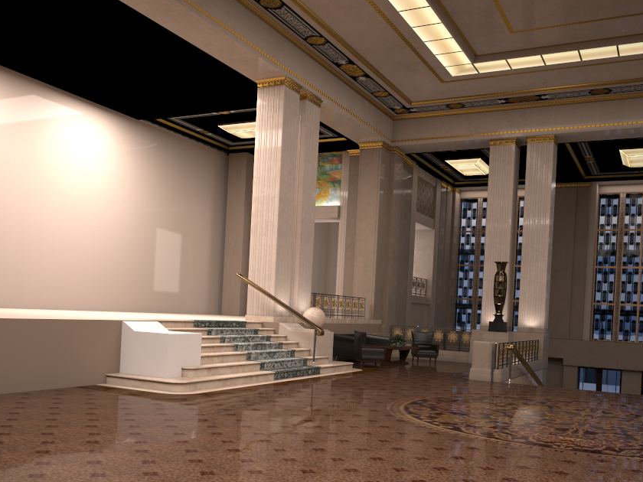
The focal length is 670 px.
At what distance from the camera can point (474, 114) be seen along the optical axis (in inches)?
778

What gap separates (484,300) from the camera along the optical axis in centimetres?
1913

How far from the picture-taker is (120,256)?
60.6 feet

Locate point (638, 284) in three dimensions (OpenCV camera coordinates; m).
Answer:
(11.22, 1.55, 24.10)

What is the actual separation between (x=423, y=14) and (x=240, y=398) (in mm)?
8932

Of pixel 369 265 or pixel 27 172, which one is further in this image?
pixel 369 265

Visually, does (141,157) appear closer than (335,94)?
No

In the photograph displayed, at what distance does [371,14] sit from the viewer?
46.8 feet

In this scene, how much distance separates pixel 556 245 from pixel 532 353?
871 centimetres

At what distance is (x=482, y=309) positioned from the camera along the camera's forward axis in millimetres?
19115

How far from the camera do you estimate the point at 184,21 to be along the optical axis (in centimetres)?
1261

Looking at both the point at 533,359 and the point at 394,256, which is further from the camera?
the point at 394,256

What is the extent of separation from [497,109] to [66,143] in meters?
11.6

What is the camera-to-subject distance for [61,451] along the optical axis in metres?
5.34

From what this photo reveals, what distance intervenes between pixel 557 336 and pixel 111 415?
2044 cm

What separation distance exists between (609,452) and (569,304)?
1881cm

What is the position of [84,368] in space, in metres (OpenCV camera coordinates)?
(-3.45, 1.85, 9.61)

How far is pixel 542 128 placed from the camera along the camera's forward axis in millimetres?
18843

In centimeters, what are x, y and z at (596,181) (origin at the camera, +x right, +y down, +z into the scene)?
(976, -207, 2450)

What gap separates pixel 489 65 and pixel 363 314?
7.47 meters

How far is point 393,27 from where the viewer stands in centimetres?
1483

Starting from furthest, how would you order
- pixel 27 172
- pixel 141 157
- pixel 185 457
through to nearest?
pixel 141 157
pixel 27 172
pixel 185 457

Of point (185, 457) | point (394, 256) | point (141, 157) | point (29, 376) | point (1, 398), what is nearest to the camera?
point (185, 457)
